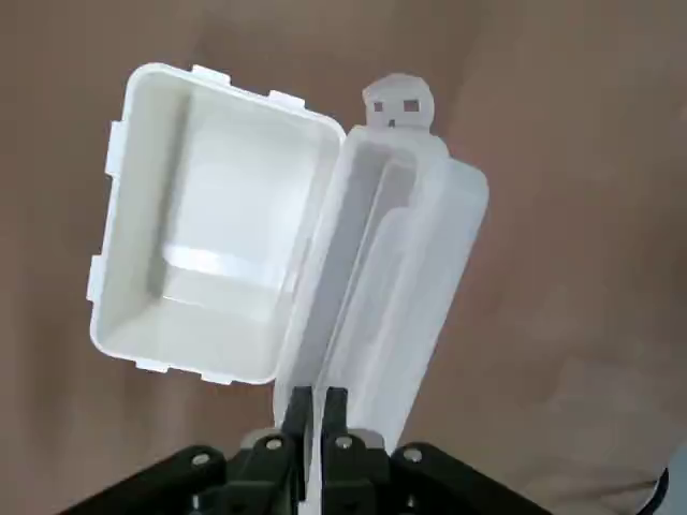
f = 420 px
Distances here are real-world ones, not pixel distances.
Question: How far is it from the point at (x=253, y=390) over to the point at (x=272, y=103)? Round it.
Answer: Approx. 12 inches.

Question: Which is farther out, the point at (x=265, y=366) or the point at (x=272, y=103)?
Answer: The point at (x=265, y=366).

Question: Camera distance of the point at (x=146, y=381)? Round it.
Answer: Approx. 17 inches.

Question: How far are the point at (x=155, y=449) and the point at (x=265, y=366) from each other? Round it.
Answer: Approx. 9 inches.

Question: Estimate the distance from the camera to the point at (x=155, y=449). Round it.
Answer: Approx. 18 inches.

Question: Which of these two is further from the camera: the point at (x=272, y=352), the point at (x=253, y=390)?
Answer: The point at (x=253, y=390).

